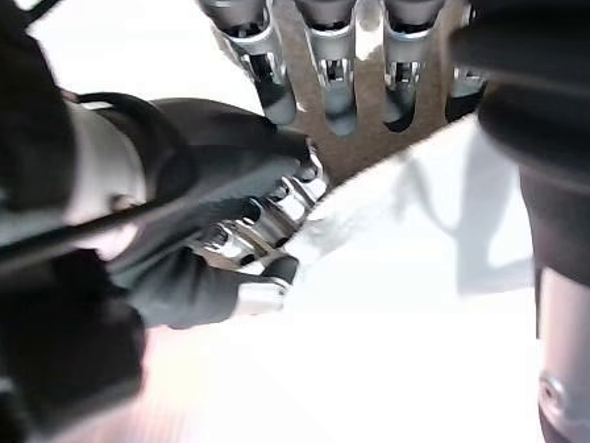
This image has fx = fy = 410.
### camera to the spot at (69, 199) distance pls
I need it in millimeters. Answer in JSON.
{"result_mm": 125}

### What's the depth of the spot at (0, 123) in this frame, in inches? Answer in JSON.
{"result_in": 4.3}

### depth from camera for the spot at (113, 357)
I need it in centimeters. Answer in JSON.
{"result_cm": 11.2}

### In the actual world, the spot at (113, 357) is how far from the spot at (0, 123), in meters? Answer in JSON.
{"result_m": 0.064}

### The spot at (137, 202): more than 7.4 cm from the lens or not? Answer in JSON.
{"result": true}

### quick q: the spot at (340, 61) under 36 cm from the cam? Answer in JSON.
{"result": true}

